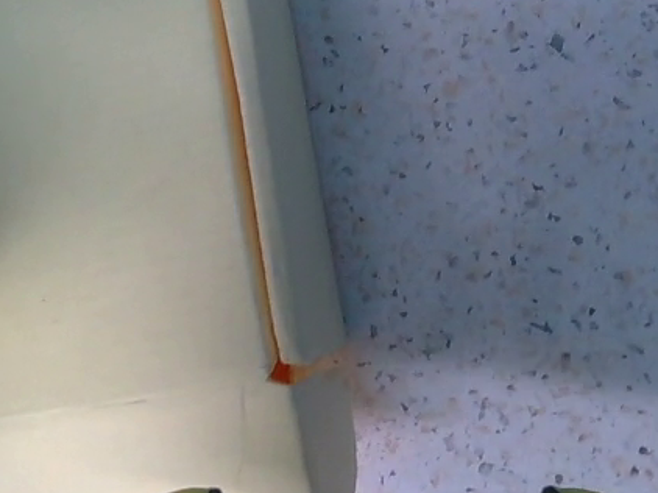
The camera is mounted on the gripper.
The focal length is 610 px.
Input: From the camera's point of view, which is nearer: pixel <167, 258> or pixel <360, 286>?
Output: Going with pixel <167, 258>.
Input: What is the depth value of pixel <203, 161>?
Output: That's 123 mm.
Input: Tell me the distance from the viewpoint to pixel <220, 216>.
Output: It's roughly 122 mm from the lens.
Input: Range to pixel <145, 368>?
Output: Maybe 124 mm.
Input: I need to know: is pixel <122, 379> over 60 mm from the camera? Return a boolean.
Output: true
